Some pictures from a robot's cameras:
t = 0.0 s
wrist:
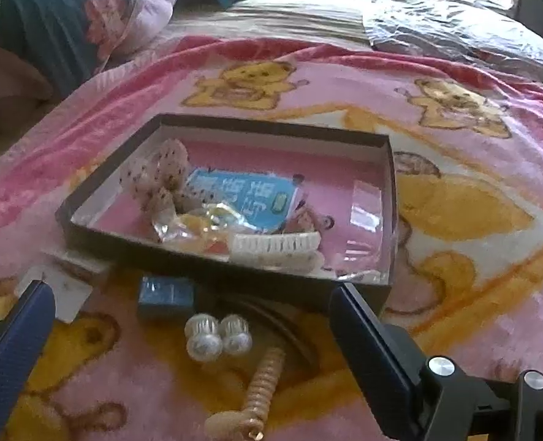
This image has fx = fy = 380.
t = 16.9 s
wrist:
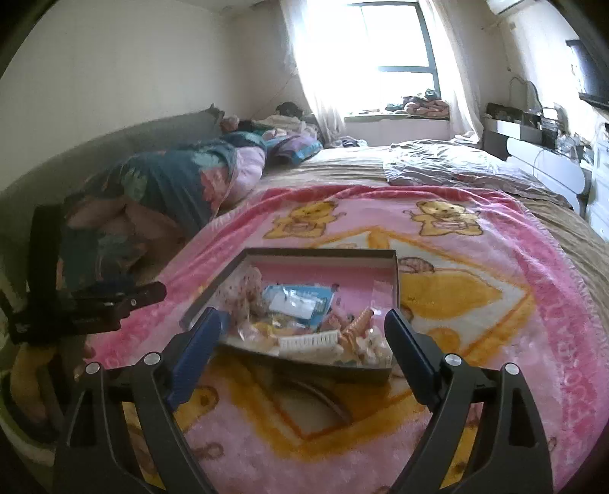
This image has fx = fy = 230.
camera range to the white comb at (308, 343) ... 0.251m
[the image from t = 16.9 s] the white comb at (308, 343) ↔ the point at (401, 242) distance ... 0.312m
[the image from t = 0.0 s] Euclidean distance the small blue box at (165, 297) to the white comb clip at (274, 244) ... 0.092m
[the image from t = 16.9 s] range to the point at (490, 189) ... 0.594m
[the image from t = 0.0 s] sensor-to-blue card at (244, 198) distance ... 0.390m
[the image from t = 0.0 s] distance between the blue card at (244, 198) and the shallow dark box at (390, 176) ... 0.155m
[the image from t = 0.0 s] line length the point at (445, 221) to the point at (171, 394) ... 0.306m
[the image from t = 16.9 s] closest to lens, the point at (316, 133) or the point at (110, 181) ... the point at (110, 181)
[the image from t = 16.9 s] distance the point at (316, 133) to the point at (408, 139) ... 1.106m
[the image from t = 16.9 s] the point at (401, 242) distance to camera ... 0.458m
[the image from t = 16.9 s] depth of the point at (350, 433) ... 0.178m
